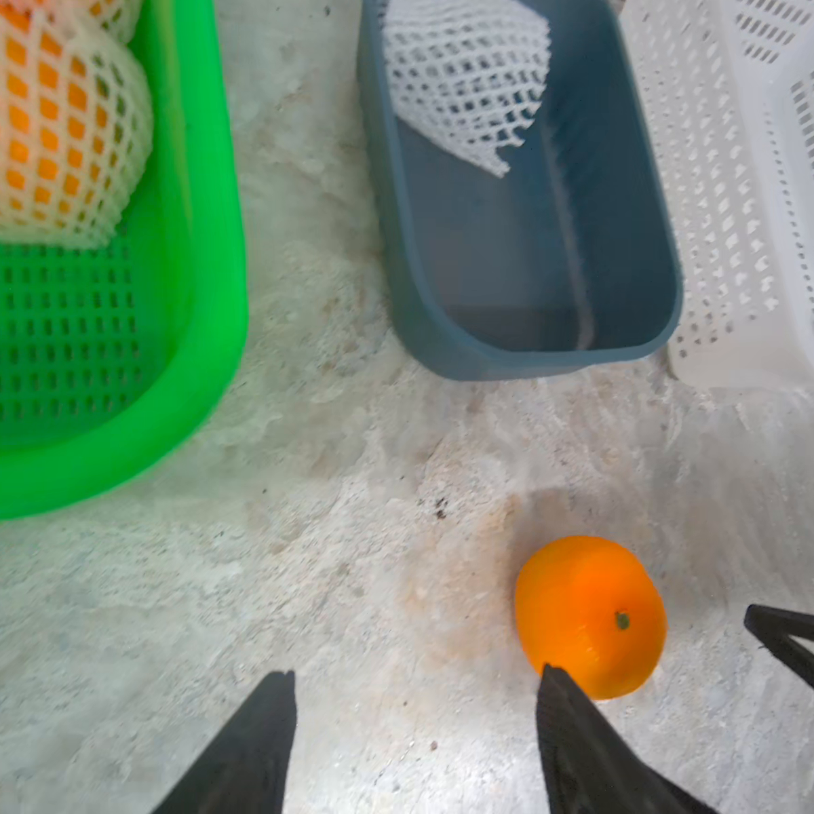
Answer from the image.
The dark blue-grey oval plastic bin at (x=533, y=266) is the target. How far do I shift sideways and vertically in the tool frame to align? 7.2 centimeters to the right / 3.8 centimeters up.
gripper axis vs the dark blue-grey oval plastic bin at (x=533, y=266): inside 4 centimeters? No.
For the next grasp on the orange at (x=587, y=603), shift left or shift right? Right.
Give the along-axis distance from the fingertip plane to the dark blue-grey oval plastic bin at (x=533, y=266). 24.2 centimeters.
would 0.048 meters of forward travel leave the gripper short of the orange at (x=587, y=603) Yes.
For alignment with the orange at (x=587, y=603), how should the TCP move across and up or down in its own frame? 8.1 centimeters to the right / 8.6 centimeters down.
